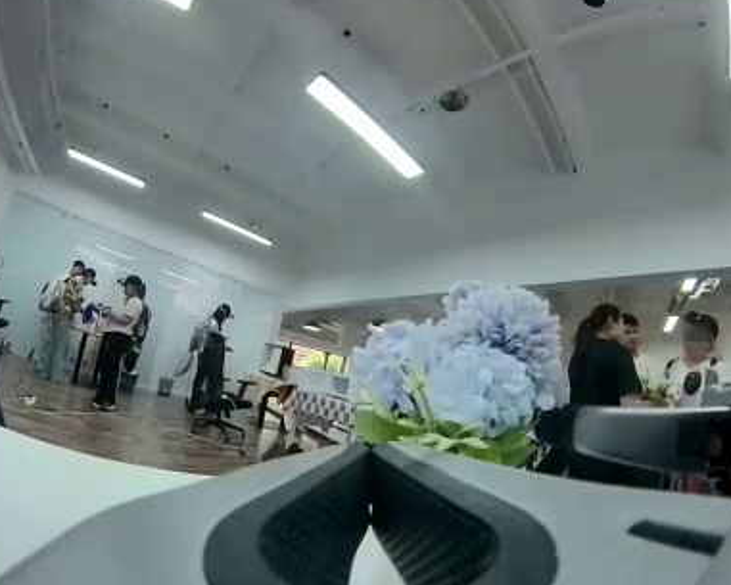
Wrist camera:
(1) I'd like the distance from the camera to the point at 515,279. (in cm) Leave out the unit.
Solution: 298.6
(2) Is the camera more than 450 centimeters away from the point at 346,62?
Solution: No
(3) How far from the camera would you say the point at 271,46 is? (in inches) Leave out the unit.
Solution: 91.2
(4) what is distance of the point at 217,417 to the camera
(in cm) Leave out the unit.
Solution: 304.9
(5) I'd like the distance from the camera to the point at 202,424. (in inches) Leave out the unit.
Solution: 117.0
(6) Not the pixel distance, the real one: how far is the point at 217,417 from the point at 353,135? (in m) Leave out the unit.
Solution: 3.777
